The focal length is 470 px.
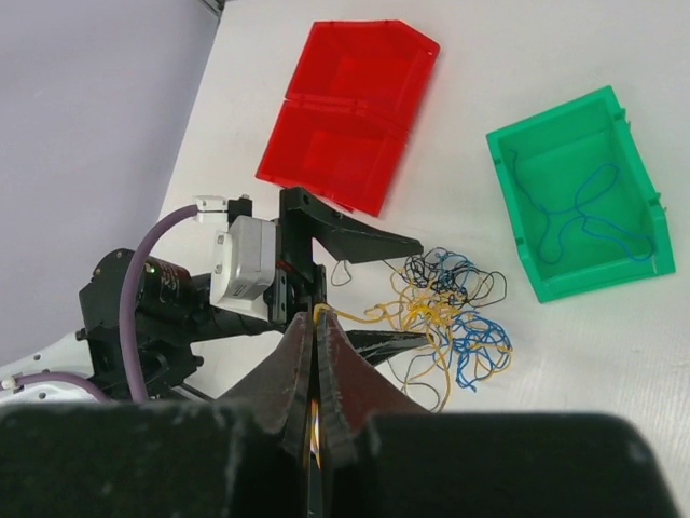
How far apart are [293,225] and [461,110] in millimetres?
368

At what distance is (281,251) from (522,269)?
0.33 metres

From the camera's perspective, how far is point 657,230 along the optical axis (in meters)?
0.42

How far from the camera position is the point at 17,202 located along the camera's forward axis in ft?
2.32

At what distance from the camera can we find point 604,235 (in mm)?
499

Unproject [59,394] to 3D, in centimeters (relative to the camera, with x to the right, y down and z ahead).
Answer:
(-22.9, 10.9, 35.4)

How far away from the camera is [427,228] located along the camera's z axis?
60.0cm

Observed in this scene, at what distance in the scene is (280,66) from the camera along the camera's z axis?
788mm

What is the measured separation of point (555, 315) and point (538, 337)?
30mm

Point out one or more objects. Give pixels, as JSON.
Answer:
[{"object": "yellow cable", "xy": [370, 316]}, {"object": "blue wire", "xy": [578, 210]}]

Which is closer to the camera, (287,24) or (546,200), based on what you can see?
(546,200)

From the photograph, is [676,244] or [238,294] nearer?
[238,294]

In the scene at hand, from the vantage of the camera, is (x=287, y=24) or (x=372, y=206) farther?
(x=287, y=24)

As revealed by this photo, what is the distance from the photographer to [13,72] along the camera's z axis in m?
0.67

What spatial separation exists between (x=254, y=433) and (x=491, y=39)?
679 mm

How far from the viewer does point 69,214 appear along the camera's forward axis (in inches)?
30.65

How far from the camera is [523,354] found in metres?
0.52

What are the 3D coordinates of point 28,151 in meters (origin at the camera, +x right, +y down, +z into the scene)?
(-0.510, -0.173, 0.709)
